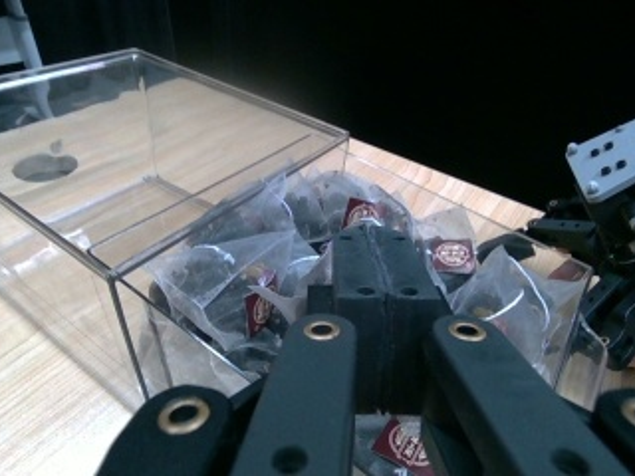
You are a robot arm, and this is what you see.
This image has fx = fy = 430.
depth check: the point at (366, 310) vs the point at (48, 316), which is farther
The point at (48, 316)
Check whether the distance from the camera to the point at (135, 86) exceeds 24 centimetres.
Yes
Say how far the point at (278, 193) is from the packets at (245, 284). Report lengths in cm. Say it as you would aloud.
Six centimetres
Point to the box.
(106, 179)
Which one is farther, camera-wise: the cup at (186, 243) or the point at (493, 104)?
Not visible
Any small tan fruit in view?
No
